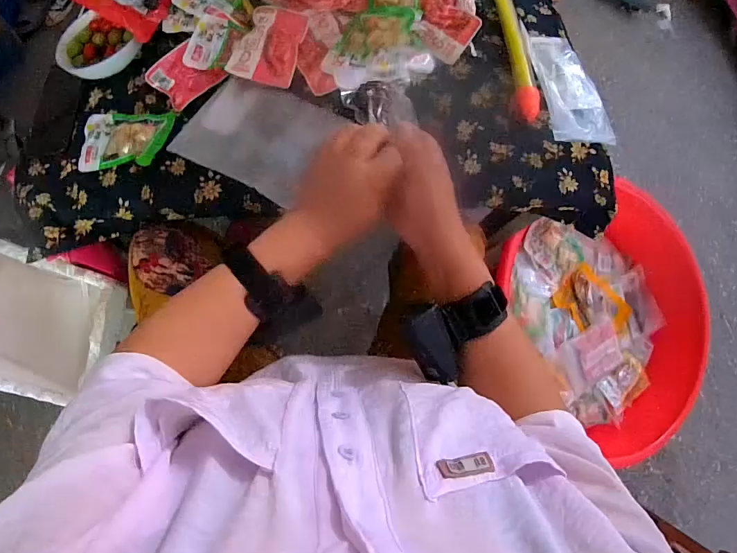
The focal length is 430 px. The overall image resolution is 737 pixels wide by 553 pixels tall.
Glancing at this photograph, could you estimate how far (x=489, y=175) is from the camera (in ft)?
1.589

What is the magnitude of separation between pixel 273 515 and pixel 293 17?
56.3cm

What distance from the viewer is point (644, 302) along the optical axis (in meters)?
0.979

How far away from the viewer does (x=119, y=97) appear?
456 millimetres

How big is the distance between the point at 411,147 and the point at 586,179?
0.988ft

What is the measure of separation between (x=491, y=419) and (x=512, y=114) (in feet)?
1.328

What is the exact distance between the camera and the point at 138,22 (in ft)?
1.348

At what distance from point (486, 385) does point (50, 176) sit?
0.575 metres

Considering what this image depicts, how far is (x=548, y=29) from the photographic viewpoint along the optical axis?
56.3 cm

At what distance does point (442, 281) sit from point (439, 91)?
28.6 centimetres

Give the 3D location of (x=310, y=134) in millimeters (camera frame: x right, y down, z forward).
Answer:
(-64, -165, 467)

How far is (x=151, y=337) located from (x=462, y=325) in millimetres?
248

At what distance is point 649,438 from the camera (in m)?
0.815

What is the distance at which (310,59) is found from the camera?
0.487 metres

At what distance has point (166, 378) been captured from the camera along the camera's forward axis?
0.259 m

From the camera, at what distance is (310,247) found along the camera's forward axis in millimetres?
342

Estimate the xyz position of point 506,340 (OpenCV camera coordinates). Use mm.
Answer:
(119, 54, 347)

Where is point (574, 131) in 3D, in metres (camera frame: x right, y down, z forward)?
(0.275, -0.191, 0.489)
